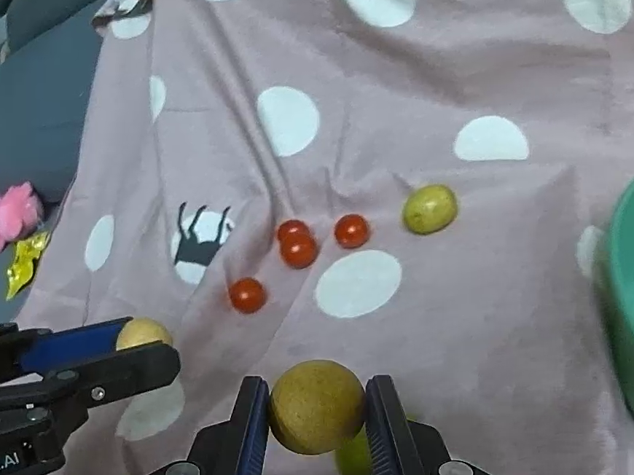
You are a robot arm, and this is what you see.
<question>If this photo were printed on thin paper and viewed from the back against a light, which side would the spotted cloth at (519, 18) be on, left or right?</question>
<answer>left</answer>
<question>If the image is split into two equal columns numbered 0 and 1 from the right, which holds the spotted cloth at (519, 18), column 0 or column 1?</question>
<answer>column 0</answer>
